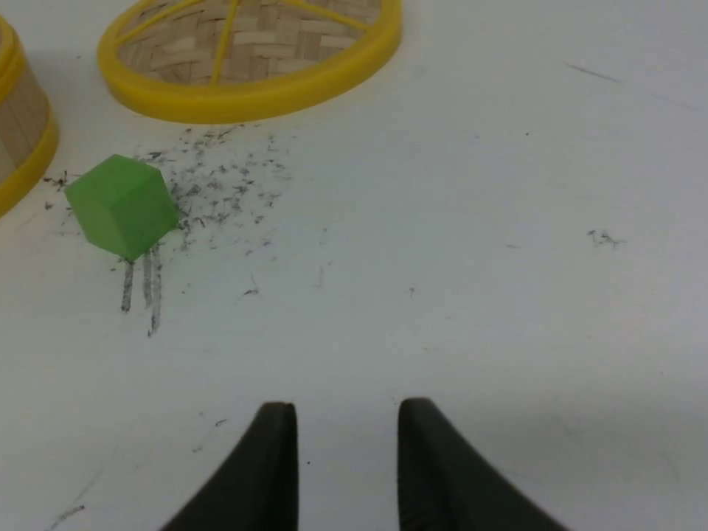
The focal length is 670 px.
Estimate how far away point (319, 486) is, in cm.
23.4
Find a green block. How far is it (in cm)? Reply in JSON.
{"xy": [122, 205], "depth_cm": 31.7}
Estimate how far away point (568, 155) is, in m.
0.355
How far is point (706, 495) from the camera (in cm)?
21.5
